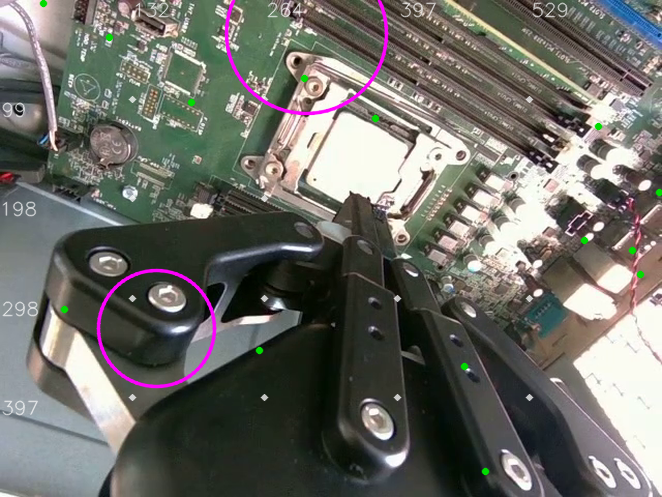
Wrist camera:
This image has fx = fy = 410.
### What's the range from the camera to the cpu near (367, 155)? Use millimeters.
204

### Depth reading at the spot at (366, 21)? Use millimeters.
178

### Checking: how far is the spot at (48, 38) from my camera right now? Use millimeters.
200

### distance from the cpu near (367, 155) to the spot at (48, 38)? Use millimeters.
168

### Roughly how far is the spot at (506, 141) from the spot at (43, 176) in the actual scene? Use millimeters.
242

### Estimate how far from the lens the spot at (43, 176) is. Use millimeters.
216

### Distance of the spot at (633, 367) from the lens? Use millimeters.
204

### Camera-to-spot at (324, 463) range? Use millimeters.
61

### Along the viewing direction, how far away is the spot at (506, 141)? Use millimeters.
205

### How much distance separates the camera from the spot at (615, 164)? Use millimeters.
212

